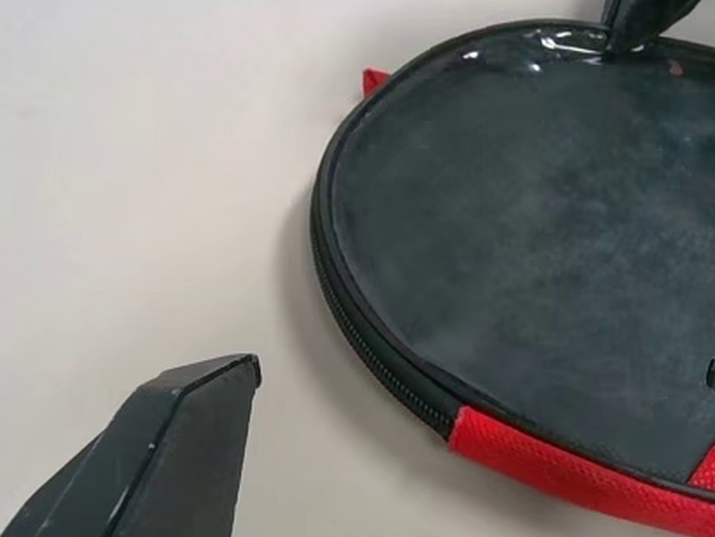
the spot at (628, 529) depth estimate (cm) ... 16.2
the spot at (423, 357) depth value (cm) ... 17.0
more distant: the spot at (628, 410) or the spot at (430, 172) ... spot at (430, 172)
the spot at (694, 2) depth from viewpoint (cm) ... 23.9
camera-to-spot at (598, 322) distance (cm) ... 17.7
